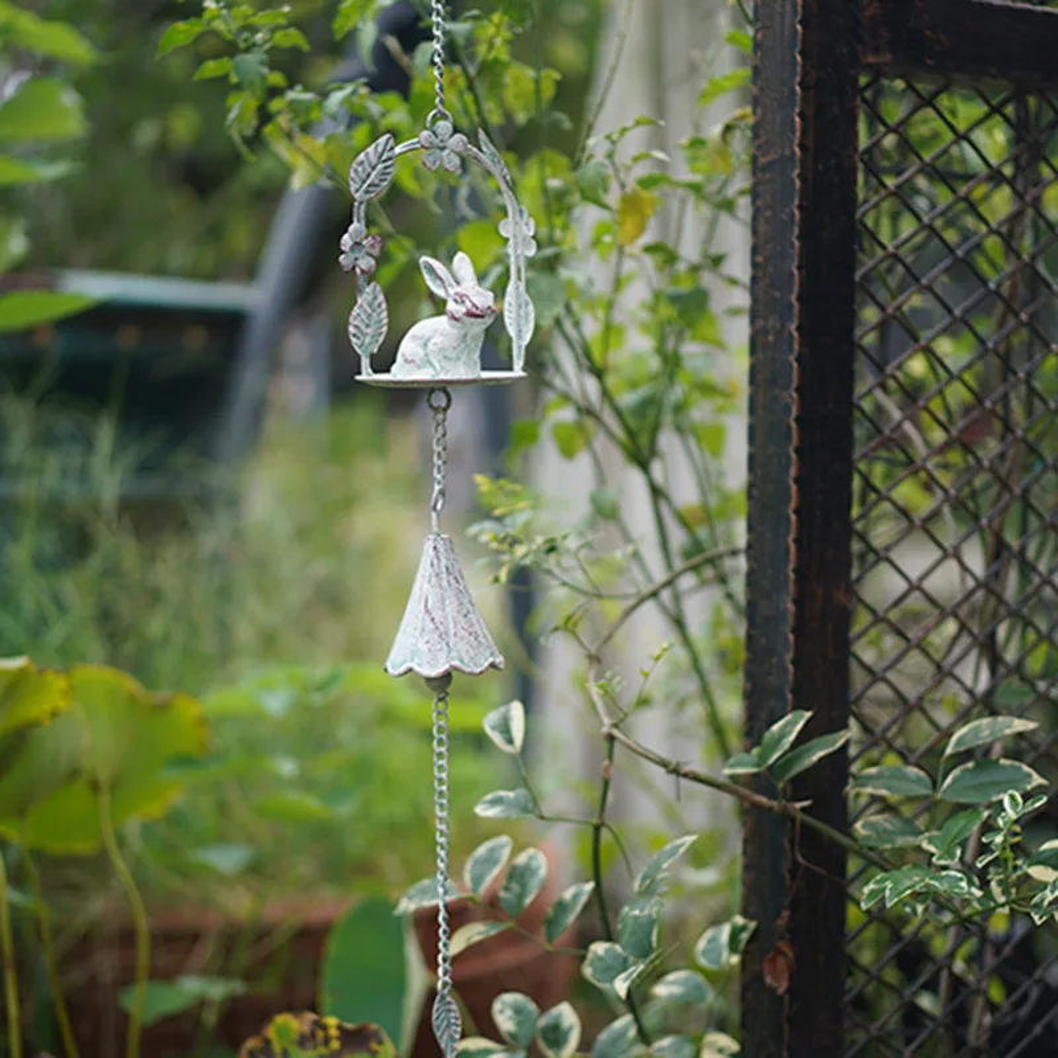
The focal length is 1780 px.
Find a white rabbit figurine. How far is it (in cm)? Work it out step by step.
Position in the image: (450, 328)
Endpoints: (429, 378), (471, 261)
Apparent size = √((471 − 429)² + (378 − 261)²) = 124 px
True size ≈ 7.0 cm
Distance = focal length × true size ÷ apparent size = 1780 × 7.0 ÷ 124 = 100.5 cm
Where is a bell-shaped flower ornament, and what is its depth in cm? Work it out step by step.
Position in the image: (442, 622)
Endpoints: (437, 533), (445, 675)
Apparent size = √((445 − 437)² + (675 − 533)²) = 142 px
True size ≈ 8.0 cm
Distance = focal length × true size ÷ apparent size = 1780 × 8.0 ÷ 142 = 100.3 cm
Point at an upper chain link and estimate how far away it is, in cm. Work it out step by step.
Position in the image: (439, 450)
Endpoints: (437, 532), (441, 389)
Apparent size = √((441 − 437)² + (532 − 389)²) = 143 px
True size ≈ 8.3 cm
Distance = focal length × true size ÷ apparent size = 1780 × 8.3 ÷ 143 = 103.3 cm
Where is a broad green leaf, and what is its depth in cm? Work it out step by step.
Position in the image: (117, 758)
Endpoints: (52, 851), (162, 694)
Apparent size = √((162 − 52)² + (851 − 694)²) = 192 px
True size ≈ 15.1 cm
Distance = focal length × true size ÷ apparent size = 1780 × 15.1 ÷ 192 = 140.0 cm
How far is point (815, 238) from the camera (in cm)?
106.5
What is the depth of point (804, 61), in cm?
105.1
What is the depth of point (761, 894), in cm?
111.8
